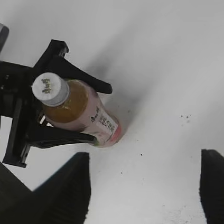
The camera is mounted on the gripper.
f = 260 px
is it lined up with the bottle at 86,108 within 43 mm or not
Return JSON.
Answer: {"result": false}
Teleop check — nudging the hand 80 mm forward, would it still be short of the bottle at 86,108? Return JSON.
Answer: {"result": true}
